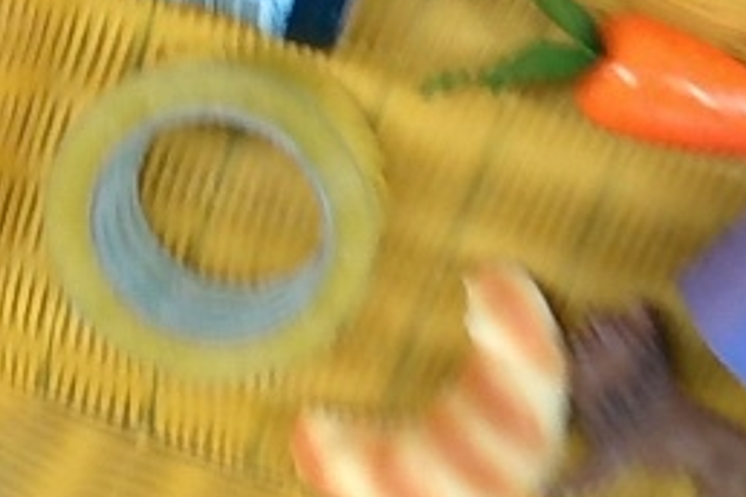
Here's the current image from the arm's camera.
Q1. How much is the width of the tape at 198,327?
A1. about 112 millimeters

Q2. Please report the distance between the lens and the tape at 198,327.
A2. about 392 millimeters

